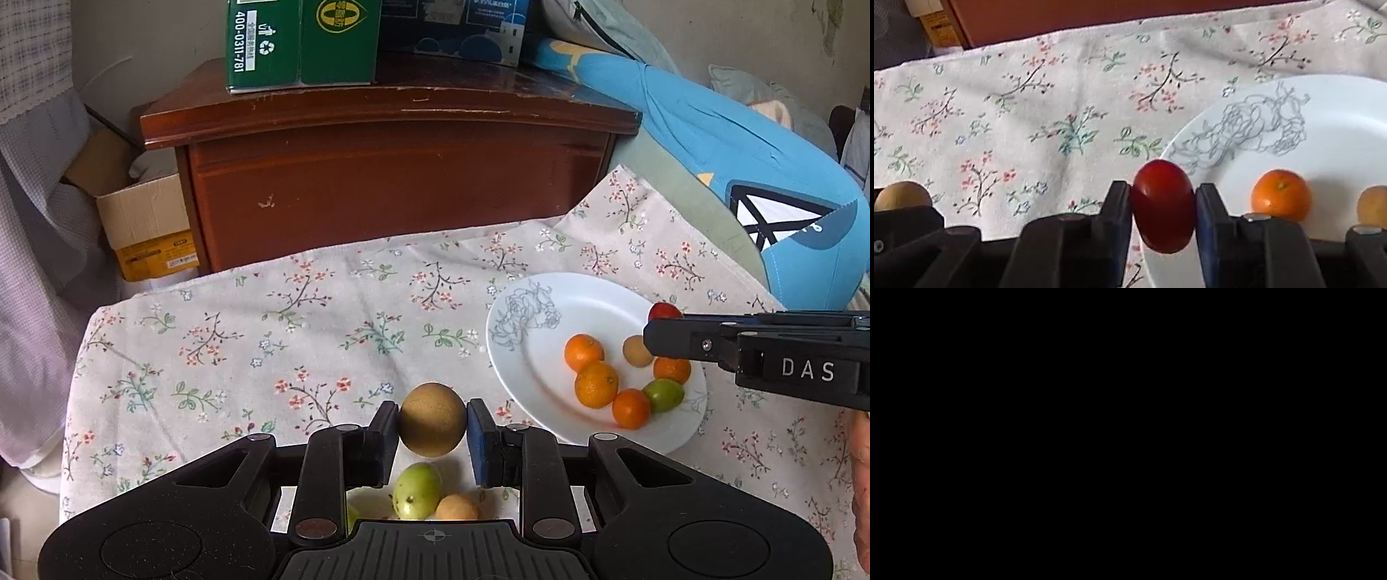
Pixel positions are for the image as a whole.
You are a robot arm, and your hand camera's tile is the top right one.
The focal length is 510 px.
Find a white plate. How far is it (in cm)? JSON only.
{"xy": [1338, 122], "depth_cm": 31.4}
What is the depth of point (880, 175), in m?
0.37
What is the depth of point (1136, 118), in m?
0.36
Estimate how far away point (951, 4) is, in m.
0.45
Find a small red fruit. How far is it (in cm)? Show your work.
Location: (1164, 215)
Opposite edges: (1156, 159), (1172, 253)
Size in the image = sqrt((1172 - 1156)**2 + (253 - 159)**2) = 95 px
True size ~ 2.8 cm
Depth = focal length * true size / size in the image = 510 * 2.8 / 95 = 15.0 cm
